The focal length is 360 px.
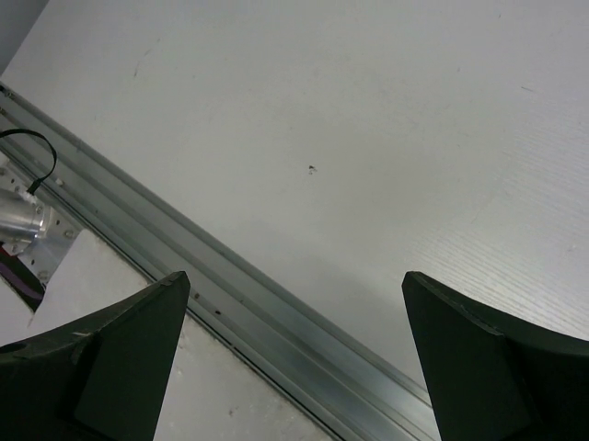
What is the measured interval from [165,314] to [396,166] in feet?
0.883

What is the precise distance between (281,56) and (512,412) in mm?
412

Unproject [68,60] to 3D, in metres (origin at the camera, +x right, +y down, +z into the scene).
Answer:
(-0.344, -0.243, 0.533)

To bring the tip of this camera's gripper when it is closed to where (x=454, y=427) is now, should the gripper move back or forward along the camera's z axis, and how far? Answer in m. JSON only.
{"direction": "back", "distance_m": 0.047}

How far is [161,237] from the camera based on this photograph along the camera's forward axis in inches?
16.29

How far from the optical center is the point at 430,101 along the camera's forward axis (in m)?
0.343

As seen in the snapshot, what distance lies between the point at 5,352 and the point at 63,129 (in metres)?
0.535

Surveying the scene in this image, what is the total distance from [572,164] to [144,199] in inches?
17.06

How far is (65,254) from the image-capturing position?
44.3 cm

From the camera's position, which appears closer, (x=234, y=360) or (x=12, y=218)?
(x=234, y=360)

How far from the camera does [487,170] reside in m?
0.314

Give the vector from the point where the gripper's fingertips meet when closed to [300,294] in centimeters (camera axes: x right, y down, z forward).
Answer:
(0.3, 4.5, 19.7)

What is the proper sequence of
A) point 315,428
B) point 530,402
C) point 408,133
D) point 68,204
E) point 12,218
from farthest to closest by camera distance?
point 68,204 > point 12,218 > point 408,133 > point 315,428 > point 530,402

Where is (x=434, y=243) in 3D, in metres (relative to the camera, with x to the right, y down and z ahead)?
(0.119, 0.018, 0.315)

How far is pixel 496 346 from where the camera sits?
0.255 feet

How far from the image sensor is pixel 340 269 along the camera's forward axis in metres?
0.338

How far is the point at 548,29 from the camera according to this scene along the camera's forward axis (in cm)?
32.3

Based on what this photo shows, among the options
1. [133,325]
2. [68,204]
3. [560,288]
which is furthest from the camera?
[68,204]

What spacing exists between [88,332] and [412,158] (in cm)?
30.9

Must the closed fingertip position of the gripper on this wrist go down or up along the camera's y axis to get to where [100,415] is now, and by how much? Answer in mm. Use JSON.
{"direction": "down", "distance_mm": 23}

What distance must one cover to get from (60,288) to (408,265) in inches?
15.99

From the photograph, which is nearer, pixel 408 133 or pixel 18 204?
pixel 408 133

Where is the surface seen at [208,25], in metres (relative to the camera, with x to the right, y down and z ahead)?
(-0.115, -0.252, 0.457)

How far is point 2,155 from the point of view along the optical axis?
0.530m

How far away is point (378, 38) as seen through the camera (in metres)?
0.375

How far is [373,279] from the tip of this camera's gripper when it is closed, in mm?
193

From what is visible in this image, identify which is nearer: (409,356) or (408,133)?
(409,356)
